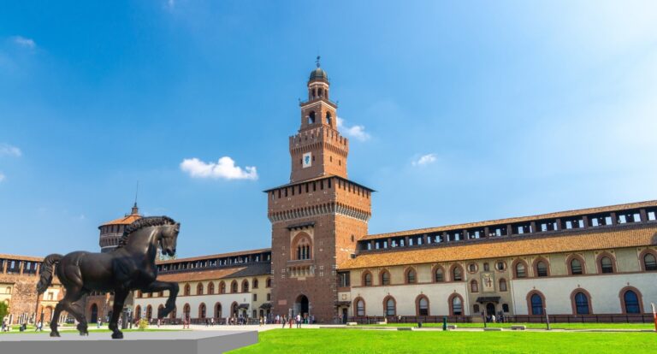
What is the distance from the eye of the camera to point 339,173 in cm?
7431

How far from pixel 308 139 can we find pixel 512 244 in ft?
110

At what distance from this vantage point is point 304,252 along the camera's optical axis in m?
67.0

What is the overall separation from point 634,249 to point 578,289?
6.20 metres

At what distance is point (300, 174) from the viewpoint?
74.2 meters

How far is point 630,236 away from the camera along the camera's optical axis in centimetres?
4734

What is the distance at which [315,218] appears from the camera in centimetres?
6631

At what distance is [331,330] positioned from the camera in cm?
3875

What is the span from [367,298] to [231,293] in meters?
24.6

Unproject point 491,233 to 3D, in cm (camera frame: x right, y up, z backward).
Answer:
(1904, -665, -5800)

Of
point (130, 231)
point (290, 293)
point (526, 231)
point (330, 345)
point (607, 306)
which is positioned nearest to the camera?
point (130, 231)

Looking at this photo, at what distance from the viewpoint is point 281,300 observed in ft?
219

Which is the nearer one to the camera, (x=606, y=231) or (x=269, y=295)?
(x=606, y=231)

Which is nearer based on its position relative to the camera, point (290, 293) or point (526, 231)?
point (526, 231)

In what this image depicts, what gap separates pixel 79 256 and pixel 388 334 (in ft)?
67.2

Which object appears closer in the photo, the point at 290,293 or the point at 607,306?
the point at 607,306

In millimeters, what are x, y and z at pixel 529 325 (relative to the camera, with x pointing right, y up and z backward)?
(16988, -12569, -42031)

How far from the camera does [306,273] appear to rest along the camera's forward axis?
214 feet

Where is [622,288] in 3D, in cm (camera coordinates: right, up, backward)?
(2709, -1029, -4575)

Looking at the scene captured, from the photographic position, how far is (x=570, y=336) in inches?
1061

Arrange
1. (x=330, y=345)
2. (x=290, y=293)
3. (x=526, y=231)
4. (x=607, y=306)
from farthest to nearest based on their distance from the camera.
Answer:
(x=290, y=293)
(x=526, y=231)
(x=607, y=306)
(x=330, y=345)

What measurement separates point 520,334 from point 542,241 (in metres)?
25.8

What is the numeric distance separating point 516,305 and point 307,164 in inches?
1389
